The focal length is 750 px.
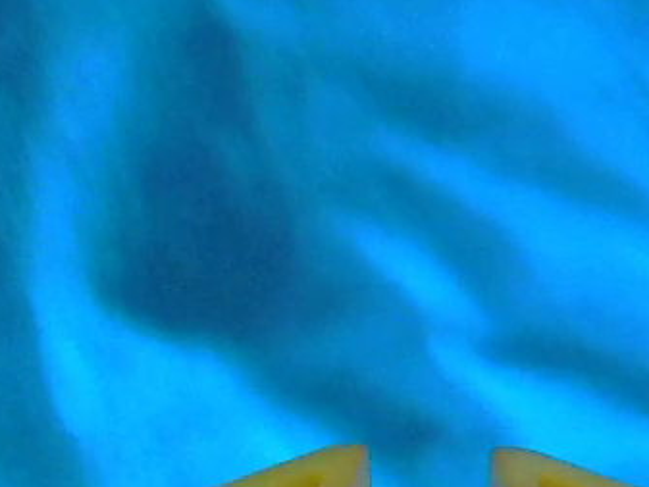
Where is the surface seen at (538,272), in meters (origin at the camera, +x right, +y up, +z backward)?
(0.037, -0.005, -0.127)

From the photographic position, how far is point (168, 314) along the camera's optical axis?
113mm

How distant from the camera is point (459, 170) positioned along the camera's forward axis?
11.9 cm

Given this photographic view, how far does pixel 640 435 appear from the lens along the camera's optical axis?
14.4 cm

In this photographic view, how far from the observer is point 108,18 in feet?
0.333

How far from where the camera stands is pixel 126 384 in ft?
0.374

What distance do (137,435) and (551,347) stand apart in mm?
71

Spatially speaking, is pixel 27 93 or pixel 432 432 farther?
pixel 432 432

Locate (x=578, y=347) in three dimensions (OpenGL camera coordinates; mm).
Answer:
(47, -19, -134)

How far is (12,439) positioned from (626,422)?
10.7 centimetres

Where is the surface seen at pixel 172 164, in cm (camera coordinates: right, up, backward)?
(-2.1, 1.1, -10.8)

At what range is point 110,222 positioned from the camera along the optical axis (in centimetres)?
10.8

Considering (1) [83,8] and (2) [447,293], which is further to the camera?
(2) [447,293]

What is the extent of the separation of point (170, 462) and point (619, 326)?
81mm

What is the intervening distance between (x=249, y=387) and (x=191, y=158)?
0.037 metres

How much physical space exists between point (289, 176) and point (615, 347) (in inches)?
2.76

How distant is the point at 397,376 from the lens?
126mm

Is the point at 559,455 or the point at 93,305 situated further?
the point at 559,455

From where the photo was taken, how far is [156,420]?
0.383 feet

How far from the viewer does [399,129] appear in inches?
4.51

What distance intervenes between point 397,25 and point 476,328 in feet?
0.173
